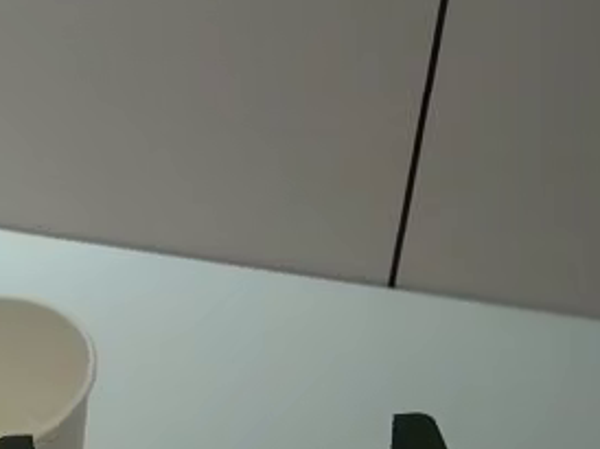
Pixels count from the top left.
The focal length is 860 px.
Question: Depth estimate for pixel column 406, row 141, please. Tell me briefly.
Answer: Roughly 0.588 m.

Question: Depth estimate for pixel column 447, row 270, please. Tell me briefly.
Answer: Roughly 0.636 m.

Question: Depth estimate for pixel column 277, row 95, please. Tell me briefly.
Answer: Roughly 0.577 m.

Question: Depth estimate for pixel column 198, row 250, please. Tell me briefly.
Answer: Roughly 0.646 m.

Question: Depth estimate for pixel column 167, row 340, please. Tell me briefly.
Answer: Roughly 0.572 m.

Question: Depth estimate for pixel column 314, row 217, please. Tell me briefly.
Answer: Roughly 0.623 m.

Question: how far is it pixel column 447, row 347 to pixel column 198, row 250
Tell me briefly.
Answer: Somewhere around 0.192 m.

